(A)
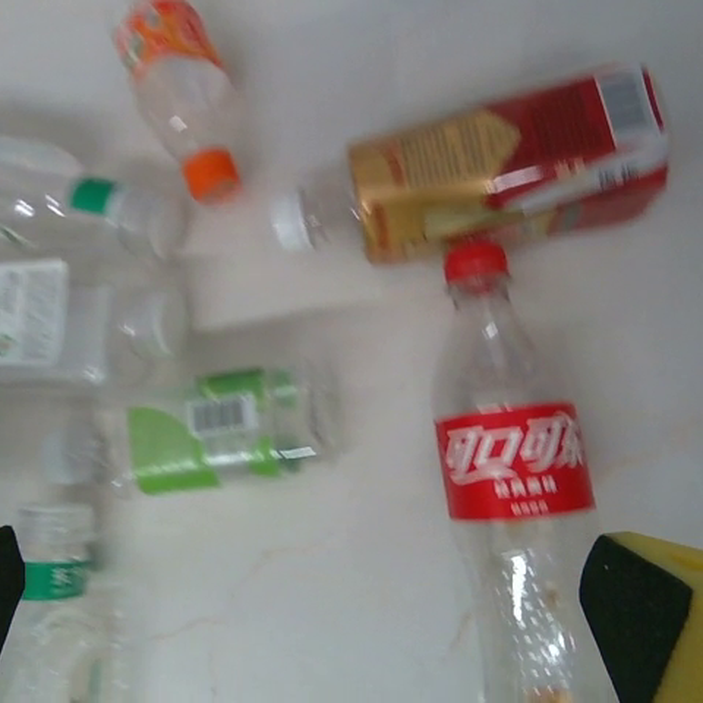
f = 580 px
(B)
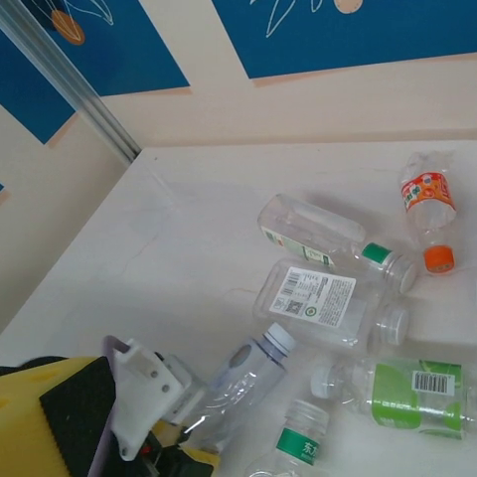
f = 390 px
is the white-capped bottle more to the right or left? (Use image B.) Right
